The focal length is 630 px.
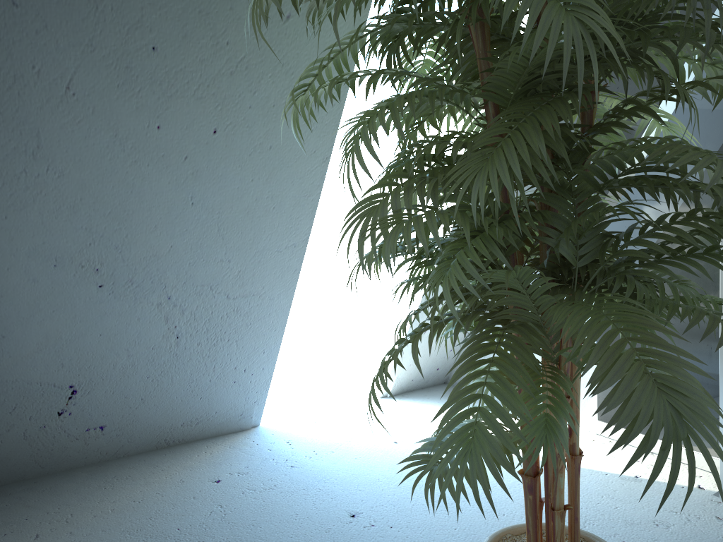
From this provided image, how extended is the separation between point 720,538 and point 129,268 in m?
1.94

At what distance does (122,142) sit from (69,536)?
125 centimetres

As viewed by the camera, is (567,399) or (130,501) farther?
(130,501)

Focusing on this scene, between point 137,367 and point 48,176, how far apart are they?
0.88 metres

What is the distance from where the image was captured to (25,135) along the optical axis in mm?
1598

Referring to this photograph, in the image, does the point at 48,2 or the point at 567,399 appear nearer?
the point at 567,399

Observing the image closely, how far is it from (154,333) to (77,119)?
2.88ft

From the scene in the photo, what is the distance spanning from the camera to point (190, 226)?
202 centimetres

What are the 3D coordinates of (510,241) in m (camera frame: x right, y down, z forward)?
(0.25, -0.05, 1.04)

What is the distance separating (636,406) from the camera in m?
0.76

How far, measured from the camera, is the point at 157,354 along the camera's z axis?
7.64 feet

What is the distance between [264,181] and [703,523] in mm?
1701

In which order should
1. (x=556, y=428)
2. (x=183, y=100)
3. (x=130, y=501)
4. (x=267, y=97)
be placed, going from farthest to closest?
(x=130, y=501)
(x=267, y=97)
(x=183, y=100)
(x=556, y=428)

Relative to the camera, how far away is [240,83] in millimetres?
1770

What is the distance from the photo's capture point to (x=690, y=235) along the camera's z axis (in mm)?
1047

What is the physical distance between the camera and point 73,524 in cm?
206

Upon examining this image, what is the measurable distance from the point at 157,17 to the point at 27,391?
4.50 ft

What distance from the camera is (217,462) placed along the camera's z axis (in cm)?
253

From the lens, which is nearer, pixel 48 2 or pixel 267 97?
pixel 48 2

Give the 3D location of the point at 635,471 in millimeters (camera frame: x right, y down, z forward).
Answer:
(981, 718, 2238)

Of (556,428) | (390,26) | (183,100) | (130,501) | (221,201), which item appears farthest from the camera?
(130,501)

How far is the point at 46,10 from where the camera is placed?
4.72 feet

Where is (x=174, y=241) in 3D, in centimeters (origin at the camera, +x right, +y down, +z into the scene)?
(-60, -9, 203)
